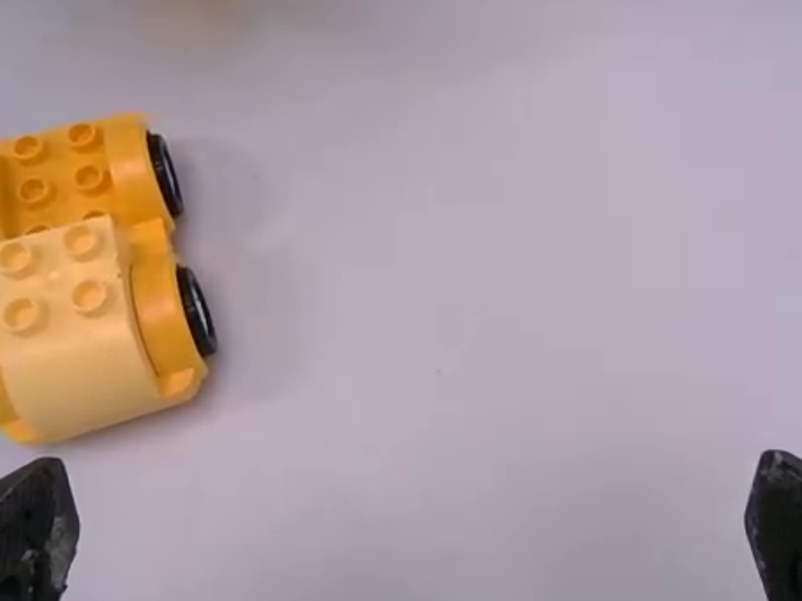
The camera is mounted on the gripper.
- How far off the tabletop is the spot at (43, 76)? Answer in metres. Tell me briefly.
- It's 0.000 m up.
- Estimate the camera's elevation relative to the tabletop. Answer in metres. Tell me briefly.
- The camera is at 0.204 m.
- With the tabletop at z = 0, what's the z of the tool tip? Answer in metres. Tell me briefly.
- I'd estimate 0.103 m.
